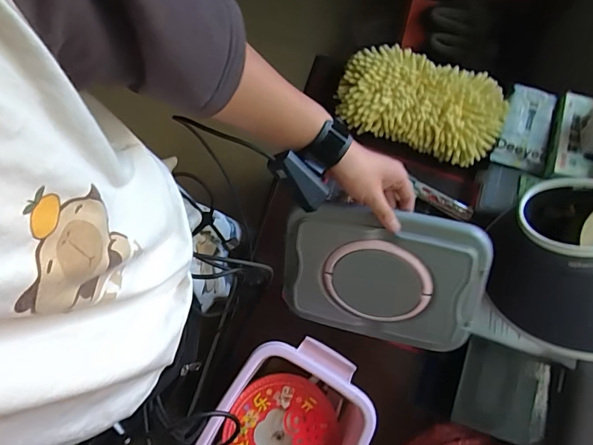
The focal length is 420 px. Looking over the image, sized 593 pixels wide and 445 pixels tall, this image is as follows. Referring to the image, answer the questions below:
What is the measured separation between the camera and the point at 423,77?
0.66 metres

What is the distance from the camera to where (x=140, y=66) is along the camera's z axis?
0.906 ft

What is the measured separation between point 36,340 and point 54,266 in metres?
0.07

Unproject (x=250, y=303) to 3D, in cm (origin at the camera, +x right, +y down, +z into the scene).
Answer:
(-8.0, 14.0, 72.4)

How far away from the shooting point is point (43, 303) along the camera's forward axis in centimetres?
23.1

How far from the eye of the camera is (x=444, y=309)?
0.52m

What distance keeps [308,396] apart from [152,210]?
1.171 ft

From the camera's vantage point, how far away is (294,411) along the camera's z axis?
1.861ft

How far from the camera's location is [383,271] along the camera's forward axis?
0.76 meters

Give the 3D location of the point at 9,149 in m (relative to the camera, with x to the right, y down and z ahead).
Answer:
(-0.128, -0.032, 0.186)

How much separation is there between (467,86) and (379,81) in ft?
0.44

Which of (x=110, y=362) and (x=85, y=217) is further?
(x=110, y=362)

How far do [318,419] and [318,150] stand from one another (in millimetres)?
365

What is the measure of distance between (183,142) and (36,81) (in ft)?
1.29

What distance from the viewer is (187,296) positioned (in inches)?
16.04

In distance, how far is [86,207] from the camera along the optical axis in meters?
0.26

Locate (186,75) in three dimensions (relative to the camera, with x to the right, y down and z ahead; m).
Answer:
(-0.076, -0.101, 0.287)

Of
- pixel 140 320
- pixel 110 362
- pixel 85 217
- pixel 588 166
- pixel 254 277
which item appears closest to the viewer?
pixel 85 217

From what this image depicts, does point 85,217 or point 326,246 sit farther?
point 326,246

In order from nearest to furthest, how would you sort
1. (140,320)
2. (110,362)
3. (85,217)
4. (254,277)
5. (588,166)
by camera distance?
(85,217) → (110,362) → (140,320) → (254,277) → (588,166)

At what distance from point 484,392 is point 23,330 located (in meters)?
0.55

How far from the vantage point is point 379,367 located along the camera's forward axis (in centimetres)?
68.2

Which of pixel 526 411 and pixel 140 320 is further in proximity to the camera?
pixel 526 411
